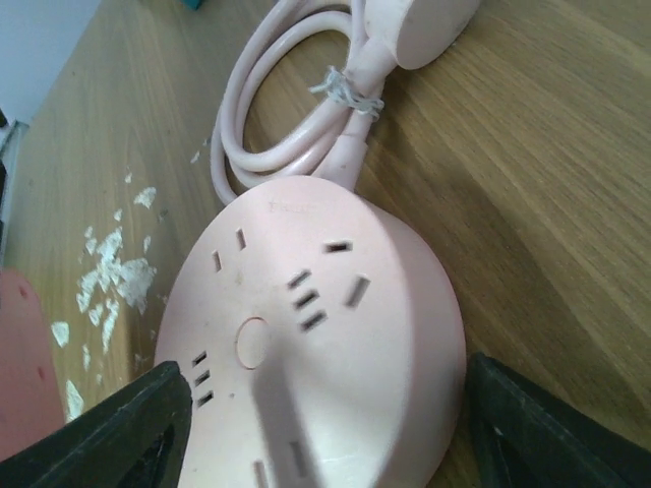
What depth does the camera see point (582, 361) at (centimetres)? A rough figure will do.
Close to 9cm.
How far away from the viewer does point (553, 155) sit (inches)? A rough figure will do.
It's about 4in away.
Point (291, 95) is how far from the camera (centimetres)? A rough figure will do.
Point (291, 95) sits about 18cm away.
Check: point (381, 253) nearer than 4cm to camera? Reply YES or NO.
NO
